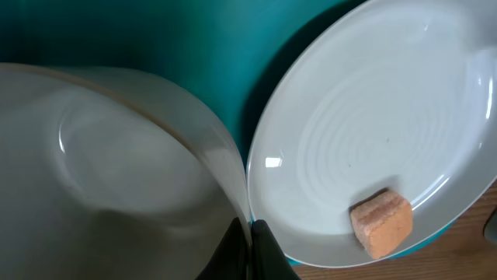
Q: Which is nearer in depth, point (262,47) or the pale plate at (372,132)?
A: point (262,47)
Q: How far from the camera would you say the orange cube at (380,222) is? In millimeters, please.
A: about 170 mm
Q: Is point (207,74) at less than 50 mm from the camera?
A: no
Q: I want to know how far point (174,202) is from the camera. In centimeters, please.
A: about 14.8 cm
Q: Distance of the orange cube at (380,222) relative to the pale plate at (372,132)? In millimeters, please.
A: about 62 mm
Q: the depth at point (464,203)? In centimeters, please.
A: about 18.9 cm
